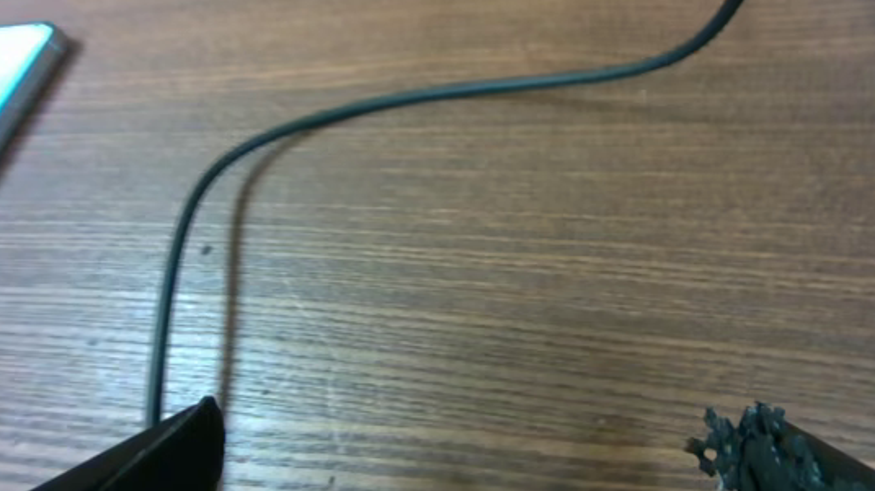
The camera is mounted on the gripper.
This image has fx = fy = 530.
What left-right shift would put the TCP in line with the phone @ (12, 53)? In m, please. left: 0.198m
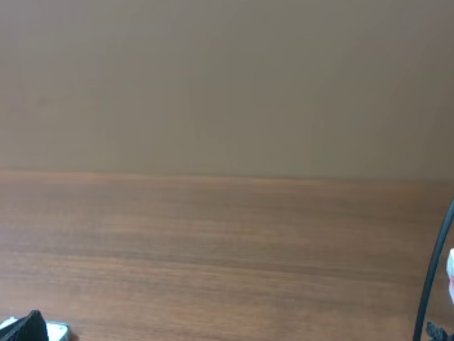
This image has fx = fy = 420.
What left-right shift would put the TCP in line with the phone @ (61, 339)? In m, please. left: 0.156m
